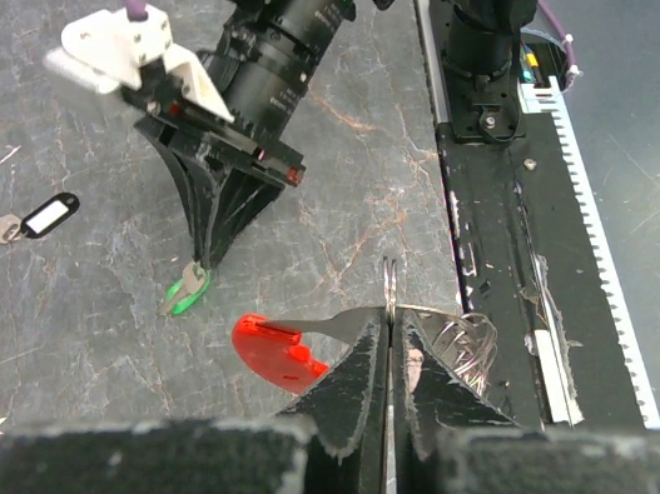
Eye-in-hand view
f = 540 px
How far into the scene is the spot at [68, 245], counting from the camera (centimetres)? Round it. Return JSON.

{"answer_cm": 46}

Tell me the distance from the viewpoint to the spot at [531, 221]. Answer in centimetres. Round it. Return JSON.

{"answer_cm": 44}

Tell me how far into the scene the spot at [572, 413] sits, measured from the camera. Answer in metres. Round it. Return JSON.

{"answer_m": 0.37}

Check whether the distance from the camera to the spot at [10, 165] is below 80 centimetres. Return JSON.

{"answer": true}

